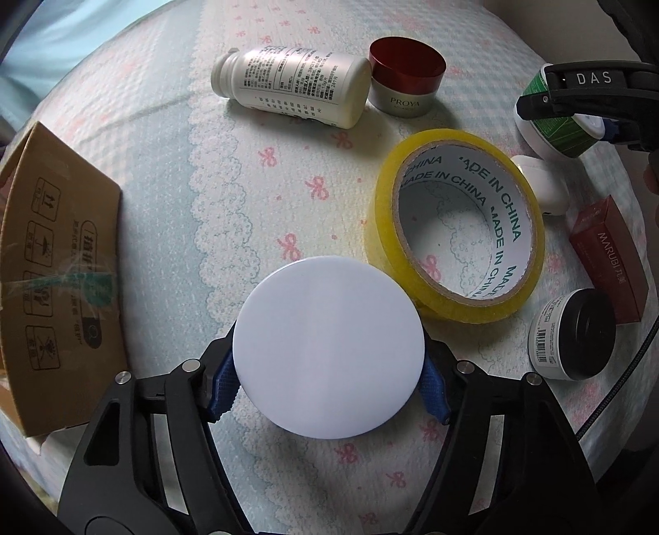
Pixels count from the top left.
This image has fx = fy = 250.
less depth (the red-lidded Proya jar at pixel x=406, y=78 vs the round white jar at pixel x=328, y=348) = The round white jar
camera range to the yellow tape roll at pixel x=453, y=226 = 0.130 m
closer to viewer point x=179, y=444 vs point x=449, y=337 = Point x=179, y=444
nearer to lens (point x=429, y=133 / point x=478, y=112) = Point x=429, y=133
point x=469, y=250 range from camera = 0.127 m
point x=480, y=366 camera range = 0.110 m
